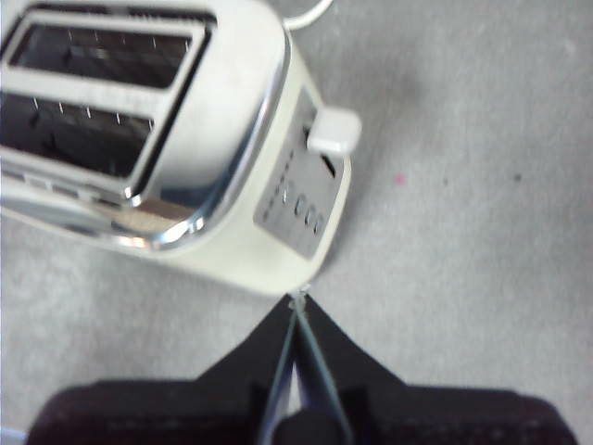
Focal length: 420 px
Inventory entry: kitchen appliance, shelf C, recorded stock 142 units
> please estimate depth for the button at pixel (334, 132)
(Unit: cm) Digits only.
23.8
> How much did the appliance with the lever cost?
Can't tell from the photo
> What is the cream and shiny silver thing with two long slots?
A toaster
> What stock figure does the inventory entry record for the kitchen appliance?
142 units
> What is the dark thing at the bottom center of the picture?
It looks like the robot's or hand-held gripper, with its fingers meeting at a point.
